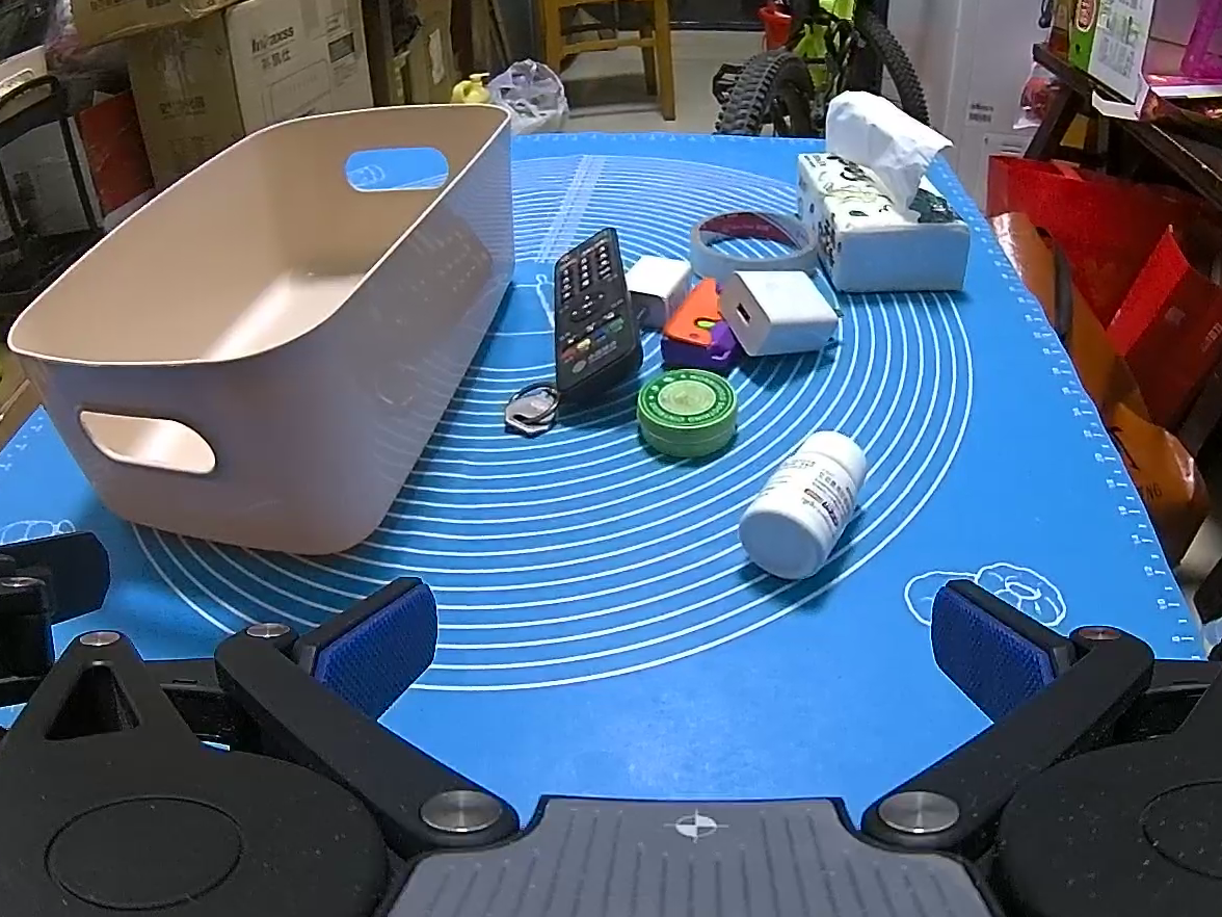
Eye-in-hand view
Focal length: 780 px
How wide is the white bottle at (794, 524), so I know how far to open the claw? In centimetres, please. 3.6 cm
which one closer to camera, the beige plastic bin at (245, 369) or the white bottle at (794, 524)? the beige plastic bin
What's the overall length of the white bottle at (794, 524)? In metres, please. 0.069 m
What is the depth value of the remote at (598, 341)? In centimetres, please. 40.8 cm
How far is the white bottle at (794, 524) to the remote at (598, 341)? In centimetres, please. 16.3 cm
